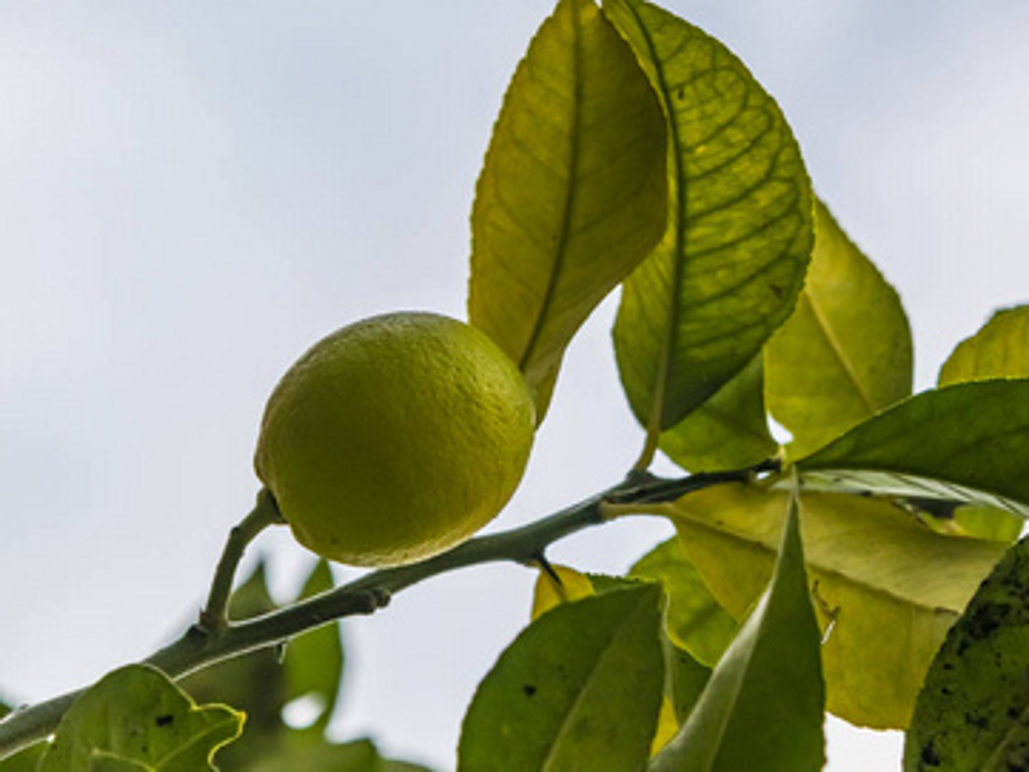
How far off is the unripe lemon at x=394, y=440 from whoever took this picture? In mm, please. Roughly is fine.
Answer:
473 millimeters, roughly.
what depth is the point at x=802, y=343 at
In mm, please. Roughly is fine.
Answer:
607 millimeters from the camera.
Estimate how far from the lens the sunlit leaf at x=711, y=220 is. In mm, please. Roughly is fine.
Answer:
It's 526 millimeters away.
